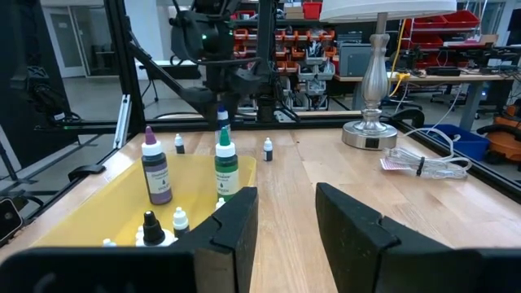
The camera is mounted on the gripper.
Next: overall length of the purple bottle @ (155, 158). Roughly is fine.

12 centimeters

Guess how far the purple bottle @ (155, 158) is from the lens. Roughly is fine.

38 centimeters

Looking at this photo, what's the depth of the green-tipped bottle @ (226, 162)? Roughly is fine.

37 centimeters

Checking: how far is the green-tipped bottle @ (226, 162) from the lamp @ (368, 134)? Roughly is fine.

37 centimeters

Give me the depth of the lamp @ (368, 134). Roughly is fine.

59 centimeters

